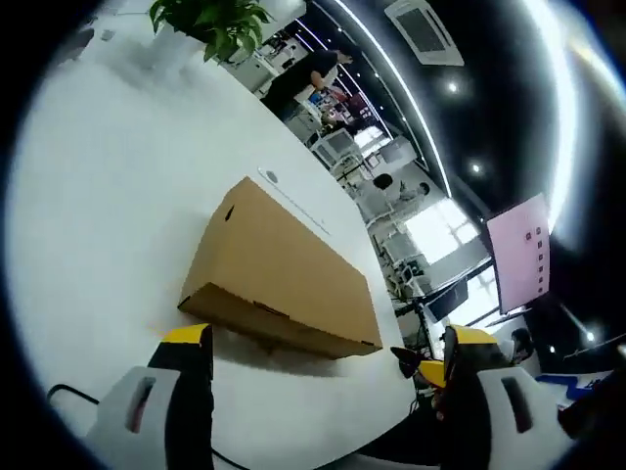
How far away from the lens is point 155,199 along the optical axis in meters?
0.194

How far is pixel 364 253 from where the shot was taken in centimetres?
87.4

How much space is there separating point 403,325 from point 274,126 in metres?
2.248

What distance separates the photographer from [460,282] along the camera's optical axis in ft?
2.539

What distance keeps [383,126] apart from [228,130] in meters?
6.772

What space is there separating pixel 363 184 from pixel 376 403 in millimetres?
3057

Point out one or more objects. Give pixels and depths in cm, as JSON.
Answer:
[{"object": "shoe box", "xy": [279, 279], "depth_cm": 19.6}]

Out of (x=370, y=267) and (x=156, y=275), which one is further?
(x=370, y=267)

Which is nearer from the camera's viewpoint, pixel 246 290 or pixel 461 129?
pixel 246 290

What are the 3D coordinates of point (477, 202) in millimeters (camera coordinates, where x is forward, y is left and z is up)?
(3820, -3569, 843)

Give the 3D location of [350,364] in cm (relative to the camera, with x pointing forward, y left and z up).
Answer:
(36.4, -5.2, -25.8)

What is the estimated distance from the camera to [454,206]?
4956mm

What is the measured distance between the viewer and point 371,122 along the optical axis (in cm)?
314.9

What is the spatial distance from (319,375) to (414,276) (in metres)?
4.356

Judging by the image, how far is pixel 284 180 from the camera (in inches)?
22.25

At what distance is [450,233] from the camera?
467.1cm

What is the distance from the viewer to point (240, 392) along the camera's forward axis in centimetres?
16.6

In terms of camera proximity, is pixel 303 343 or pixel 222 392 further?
pixel 303 343
